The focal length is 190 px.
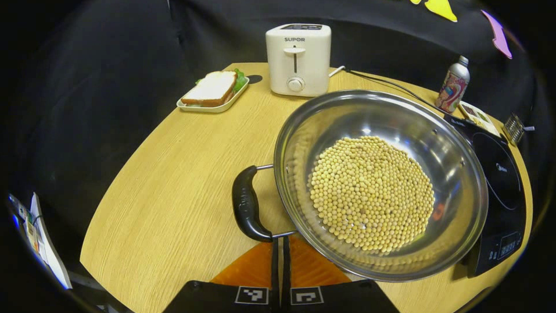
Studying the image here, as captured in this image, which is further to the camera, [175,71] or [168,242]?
[175,71]

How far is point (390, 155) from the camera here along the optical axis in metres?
0.236

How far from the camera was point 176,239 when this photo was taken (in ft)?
0.591

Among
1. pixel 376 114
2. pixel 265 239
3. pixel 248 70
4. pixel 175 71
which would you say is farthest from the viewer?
pixel 175 71

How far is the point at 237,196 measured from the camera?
15.6 centimetres

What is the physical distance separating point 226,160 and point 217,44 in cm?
56.2

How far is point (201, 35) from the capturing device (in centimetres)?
50.3

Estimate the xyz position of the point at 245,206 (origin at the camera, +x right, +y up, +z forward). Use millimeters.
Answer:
(-28, -47, 150)

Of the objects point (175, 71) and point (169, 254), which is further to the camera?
point (175, 71)

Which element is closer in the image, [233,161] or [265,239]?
[265,239]

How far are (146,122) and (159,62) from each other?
0.252 meters

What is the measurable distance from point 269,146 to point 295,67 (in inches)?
6.81

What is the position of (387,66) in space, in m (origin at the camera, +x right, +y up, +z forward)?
(0.359, 0.344, 0.470)

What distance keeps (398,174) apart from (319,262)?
18.9 cm

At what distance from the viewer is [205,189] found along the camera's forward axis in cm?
22.8

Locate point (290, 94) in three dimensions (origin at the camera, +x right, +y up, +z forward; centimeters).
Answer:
(2.3, 13.9, 34.9)

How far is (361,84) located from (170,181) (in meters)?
0.479

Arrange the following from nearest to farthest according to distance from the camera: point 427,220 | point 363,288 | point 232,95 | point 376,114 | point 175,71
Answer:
point 363,288 < point 427,220 < point 376,114 < point 232,95 < point 175,71

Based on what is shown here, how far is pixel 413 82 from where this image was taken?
47.5cm

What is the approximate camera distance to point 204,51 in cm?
55.7

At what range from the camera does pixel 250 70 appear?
19.12 inches

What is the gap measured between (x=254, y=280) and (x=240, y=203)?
0.079 meters

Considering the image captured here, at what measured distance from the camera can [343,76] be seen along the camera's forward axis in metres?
0.441
